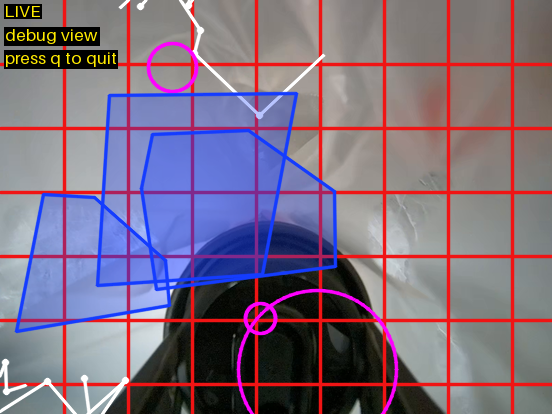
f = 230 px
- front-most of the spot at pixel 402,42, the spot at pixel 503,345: the spot at pixel 402,42
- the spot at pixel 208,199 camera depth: 0.256 meters
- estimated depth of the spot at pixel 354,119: 0.266 meters
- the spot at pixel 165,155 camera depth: 0.247 meters
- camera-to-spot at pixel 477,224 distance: 0.291 meters
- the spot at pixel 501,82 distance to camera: 0.280 meters
